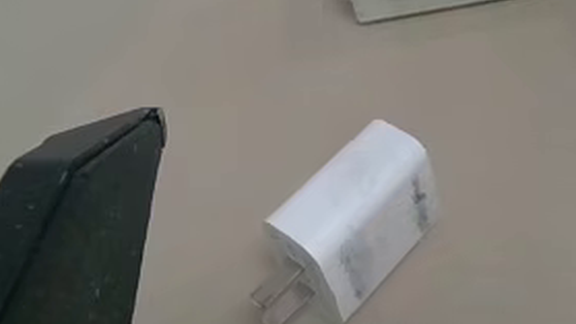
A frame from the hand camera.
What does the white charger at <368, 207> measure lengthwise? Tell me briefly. I'd say 6.5 centimeters.
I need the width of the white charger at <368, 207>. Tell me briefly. It measures about 3.5 centimeters.
